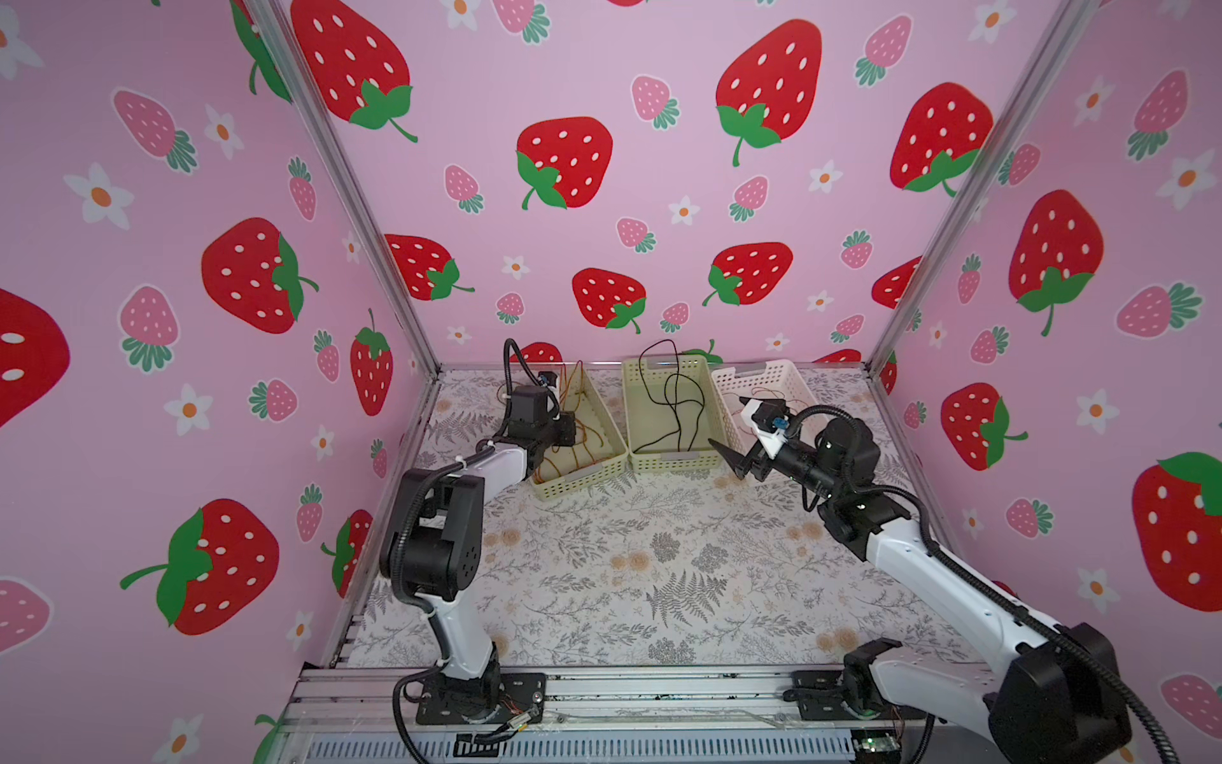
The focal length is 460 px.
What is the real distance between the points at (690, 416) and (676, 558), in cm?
35.7
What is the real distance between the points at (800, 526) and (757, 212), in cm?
64.9
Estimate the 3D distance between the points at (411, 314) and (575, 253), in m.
0.428
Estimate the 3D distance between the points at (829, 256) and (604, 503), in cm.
73.8
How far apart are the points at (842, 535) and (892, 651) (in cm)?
21.8
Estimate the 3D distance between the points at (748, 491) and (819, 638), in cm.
30.2
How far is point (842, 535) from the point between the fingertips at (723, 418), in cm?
24.7
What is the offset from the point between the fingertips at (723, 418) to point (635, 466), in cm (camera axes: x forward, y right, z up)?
24.7, -14.0, -10.7
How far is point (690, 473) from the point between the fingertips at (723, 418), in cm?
30.5
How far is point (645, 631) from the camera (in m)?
0.823
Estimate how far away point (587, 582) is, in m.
0.879
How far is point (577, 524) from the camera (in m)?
0.953
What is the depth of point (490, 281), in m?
1.082
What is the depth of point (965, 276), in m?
0.945
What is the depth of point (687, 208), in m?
0.947
